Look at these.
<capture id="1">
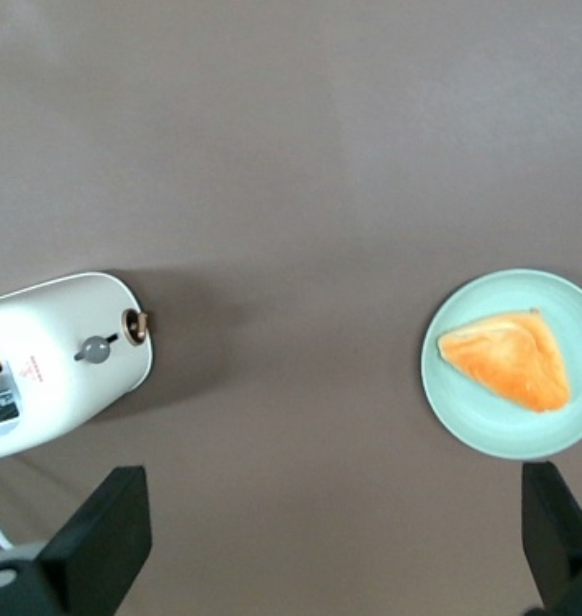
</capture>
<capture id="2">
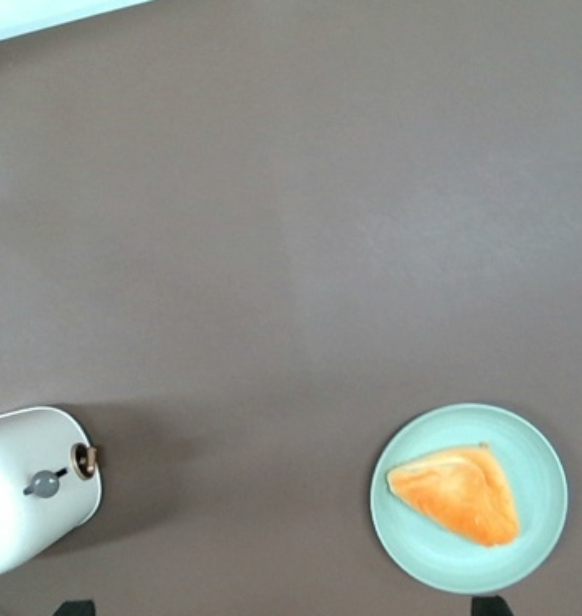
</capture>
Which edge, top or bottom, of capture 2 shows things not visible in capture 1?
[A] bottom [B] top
B
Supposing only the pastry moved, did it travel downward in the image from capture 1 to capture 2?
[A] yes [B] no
A
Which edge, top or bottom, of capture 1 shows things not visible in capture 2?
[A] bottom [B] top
A
